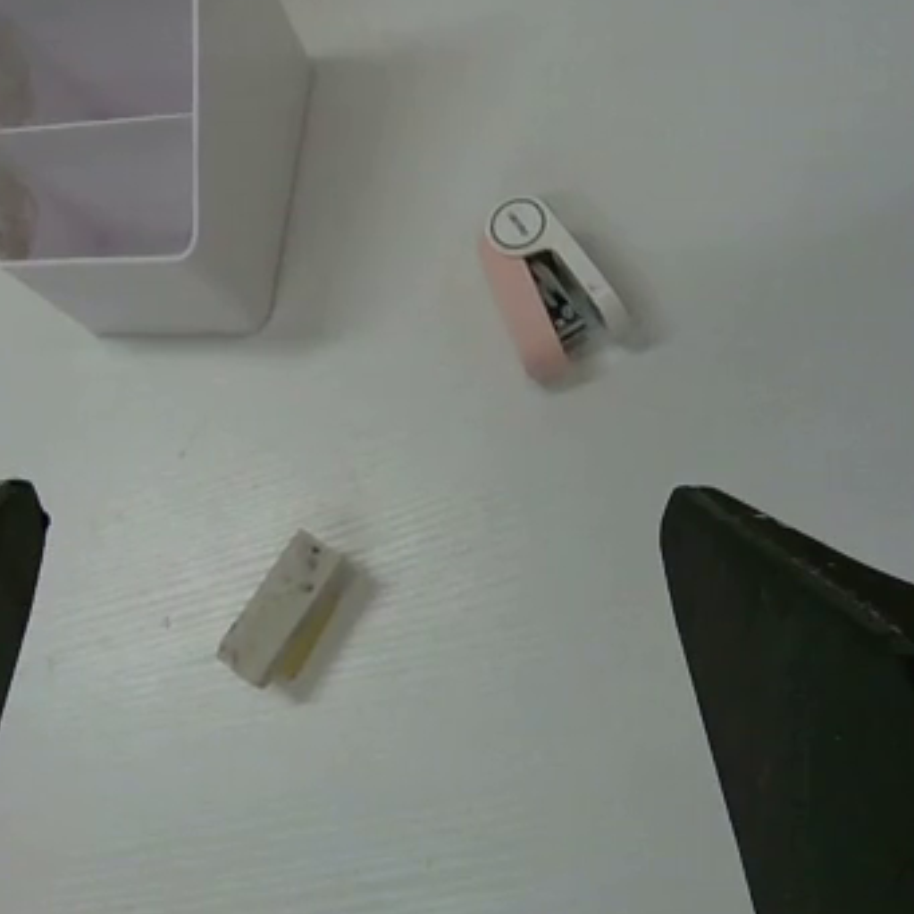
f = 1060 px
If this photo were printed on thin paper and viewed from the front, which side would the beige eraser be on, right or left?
left
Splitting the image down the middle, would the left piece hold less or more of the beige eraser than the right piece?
more
